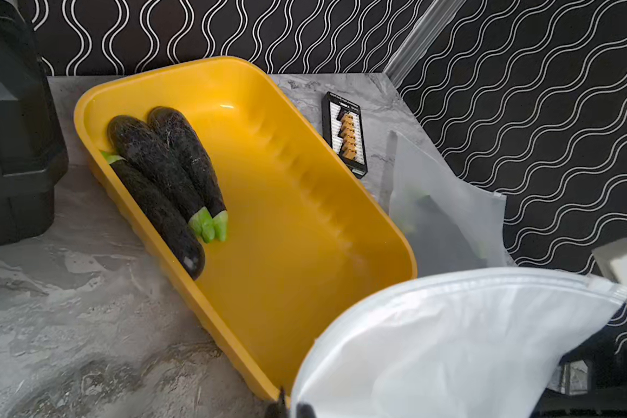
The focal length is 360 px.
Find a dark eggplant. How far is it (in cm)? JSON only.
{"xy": [162, 214], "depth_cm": 34.9}
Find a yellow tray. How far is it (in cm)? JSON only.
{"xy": [313, 249], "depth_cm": 46.0}
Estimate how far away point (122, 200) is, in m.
0.307
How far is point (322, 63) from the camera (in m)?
0.683
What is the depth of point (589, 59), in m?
0.551
